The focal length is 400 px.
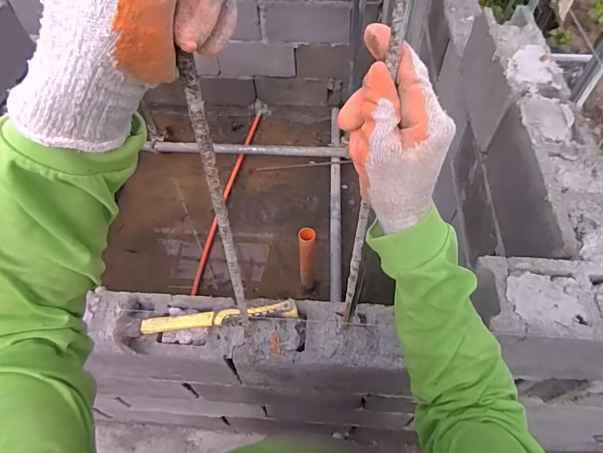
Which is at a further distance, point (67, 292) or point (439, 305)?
point (439, 305)

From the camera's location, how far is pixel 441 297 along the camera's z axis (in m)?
0.369

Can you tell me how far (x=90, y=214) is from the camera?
0.290 meters

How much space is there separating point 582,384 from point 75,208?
83.0 cm

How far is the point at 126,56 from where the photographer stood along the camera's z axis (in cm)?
18.9

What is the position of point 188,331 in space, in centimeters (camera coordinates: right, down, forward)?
(-21.3, 19.9, 77.0)

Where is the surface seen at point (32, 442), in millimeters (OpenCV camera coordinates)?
(-163, 131, 249)

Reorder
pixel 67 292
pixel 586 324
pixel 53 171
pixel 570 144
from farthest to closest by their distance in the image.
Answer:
pixel 570 144
pixel 586 324
pixel 67 292
pixel 53 171

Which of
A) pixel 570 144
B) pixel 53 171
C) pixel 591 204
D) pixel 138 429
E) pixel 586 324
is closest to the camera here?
pixel 53 171

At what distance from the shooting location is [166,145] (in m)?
2.060

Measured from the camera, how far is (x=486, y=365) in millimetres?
376

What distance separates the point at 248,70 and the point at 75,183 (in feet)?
6.618

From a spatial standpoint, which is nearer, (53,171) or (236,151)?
(53,171)

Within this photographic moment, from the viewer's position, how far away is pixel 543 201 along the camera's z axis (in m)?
0.683

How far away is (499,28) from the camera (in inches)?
37.70

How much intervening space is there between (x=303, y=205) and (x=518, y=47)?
1.202 metres

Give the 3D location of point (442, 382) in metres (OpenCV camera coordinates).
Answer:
(0.136, 0.150, 0.385)

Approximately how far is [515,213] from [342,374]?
0.461 meters

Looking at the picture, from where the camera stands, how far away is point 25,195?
239 millimetres

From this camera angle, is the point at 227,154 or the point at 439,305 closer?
the point at 439,305

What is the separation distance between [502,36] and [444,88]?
1.280ft

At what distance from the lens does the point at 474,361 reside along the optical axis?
37.5 cm

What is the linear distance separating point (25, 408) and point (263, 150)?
1858 mm
